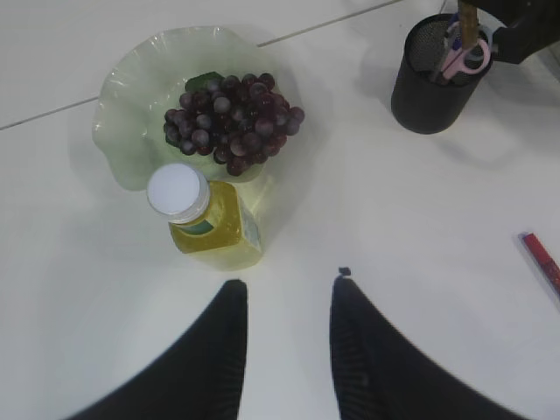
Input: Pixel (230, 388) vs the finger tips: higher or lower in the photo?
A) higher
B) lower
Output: B
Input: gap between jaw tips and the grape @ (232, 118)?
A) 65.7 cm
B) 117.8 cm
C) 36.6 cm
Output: C
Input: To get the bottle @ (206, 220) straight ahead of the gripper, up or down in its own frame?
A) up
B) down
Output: B
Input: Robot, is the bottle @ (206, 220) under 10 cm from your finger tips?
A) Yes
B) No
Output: B
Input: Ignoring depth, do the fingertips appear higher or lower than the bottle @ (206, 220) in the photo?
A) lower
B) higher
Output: A
